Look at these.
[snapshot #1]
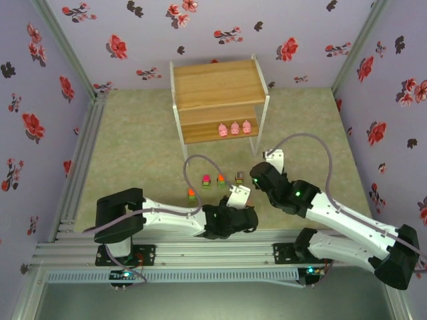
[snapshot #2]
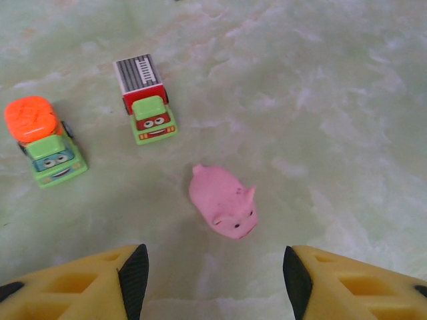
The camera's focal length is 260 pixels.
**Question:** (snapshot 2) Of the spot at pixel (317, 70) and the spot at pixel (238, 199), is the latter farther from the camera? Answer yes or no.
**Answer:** No.

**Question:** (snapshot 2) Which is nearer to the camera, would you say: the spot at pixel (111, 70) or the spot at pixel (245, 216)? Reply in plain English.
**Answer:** Measured from the camera, the closer of the spot at pixel (111, 70) and the spot at pixel (245, 216) is the spot at pixel (245, 216).

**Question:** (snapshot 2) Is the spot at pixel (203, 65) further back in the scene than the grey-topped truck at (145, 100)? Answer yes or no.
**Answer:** Yes.

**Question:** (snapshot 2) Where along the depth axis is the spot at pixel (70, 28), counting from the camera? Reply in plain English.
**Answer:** The camera sees the spot at pixel (70, 28) at a depth of 22.9 cm.

